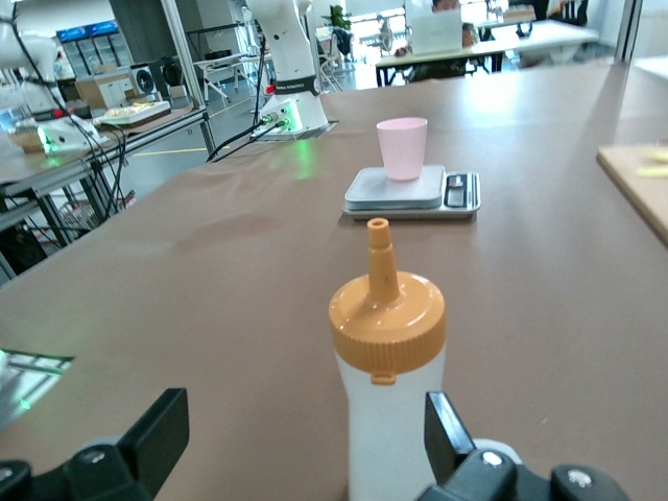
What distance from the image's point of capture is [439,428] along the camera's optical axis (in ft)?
0.410

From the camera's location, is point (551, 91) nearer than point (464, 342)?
No

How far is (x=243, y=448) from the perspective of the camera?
30.7cm

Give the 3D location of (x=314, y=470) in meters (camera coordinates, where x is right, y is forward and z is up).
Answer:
(-0.016, 0.284, -0.154)

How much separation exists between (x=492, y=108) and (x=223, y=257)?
0.903 meters

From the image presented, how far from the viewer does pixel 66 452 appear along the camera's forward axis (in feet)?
1.073

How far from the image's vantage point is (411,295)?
0.180 meters

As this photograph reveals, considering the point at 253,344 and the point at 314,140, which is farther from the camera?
the point at 314,140

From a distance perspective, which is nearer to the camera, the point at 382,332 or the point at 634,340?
the point at 382,332

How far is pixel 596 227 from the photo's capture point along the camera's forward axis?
51.1 cm

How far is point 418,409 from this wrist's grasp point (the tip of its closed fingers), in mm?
52

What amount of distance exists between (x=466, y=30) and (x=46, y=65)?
2.445 m

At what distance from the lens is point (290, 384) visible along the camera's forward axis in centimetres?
35.6

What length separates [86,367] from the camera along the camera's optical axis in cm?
41.3

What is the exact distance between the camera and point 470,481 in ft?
0.311

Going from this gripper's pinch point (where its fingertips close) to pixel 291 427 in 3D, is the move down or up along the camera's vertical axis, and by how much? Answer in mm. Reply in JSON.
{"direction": "down", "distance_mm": 78}

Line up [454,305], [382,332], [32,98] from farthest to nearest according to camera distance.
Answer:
[32,98] → [454,305] → [382,332]

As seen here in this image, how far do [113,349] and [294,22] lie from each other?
0.906 meters

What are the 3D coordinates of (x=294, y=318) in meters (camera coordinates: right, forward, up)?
(-0.045, 0.436, -0.072)

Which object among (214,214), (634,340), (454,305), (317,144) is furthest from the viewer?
(317,144)

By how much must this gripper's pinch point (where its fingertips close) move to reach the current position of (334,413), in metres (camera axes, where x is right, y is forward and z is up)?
(0.009, 0.159, -0.070)

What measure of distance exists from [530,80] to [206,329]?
55.47 inches

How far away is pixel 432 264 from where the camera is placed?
48.9 cm

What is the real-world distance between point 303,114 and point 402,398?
107.1 centimetres

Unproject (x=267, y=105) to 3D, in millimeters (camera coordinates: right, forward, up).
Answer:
(-196, 1143, 415)

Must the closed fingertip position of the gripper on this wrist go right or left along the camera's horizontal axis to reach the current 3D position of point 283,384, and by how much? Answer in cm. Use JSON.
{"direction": "left", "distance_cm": 3.6}

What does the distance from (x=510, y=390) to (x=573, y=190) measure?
41.9 cm
